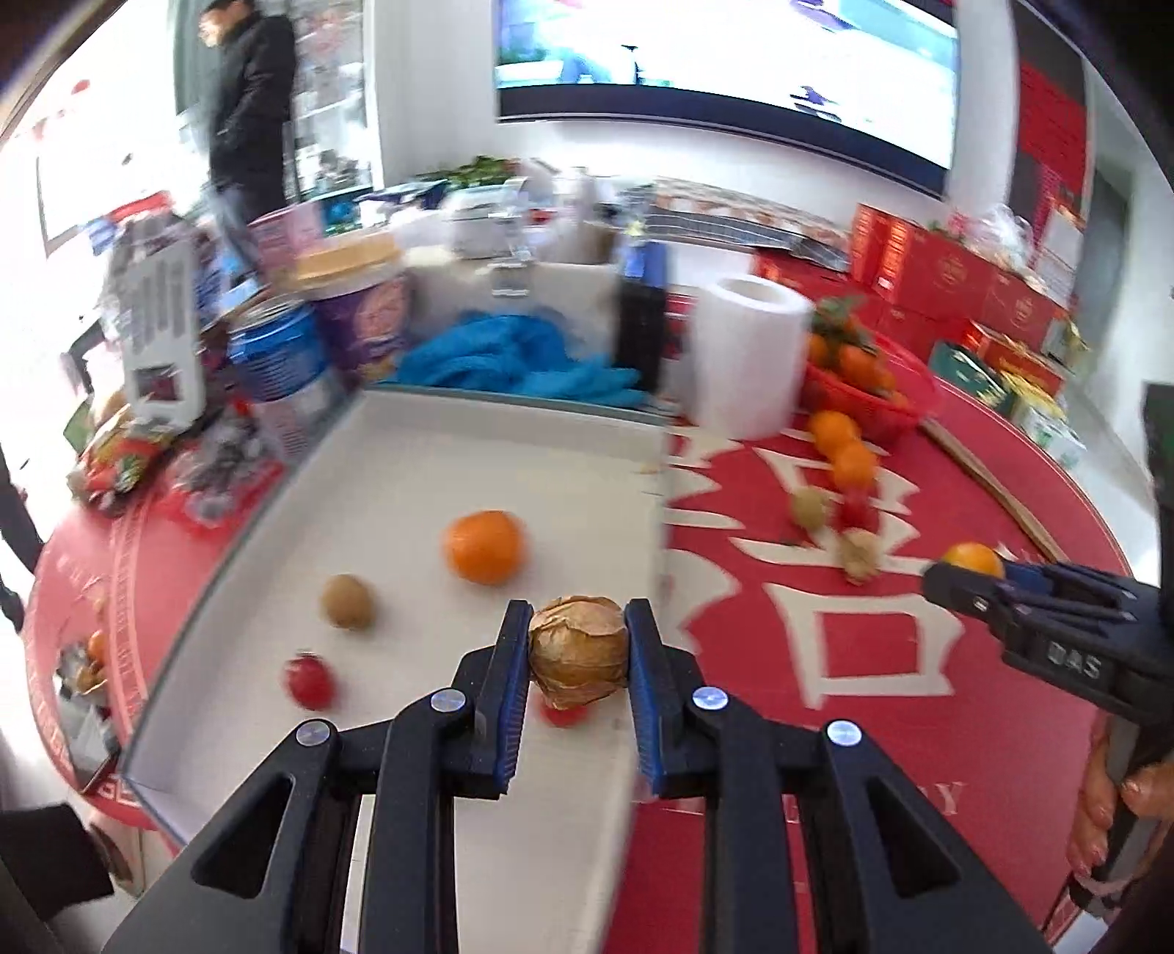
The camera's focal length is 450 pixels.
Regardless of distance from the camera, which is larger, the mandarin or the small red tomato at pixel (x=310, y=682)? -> mandarin
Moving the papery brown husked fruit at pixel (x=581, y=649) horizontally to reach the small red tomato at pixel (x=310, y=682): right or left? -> left
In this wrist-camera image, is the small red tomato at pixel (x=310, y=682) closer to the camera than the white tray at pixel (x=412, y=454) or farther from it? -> closer
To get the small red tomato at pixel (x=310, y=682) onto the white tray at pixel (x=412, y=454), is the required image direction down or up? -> up
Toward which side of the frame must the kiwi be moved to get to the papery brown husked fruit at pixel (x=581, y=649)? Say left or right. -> right
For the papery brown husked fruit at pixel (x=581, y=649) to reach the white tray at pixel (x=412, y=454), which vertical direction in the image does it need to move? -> up
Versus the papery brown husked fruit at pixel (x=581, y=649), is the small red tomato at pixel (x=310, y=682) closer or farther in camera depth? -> farther
